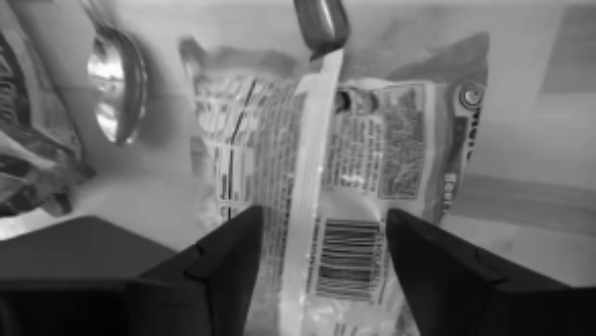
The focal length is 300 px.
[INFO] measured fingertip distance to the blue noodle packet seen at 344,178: 17 mm.
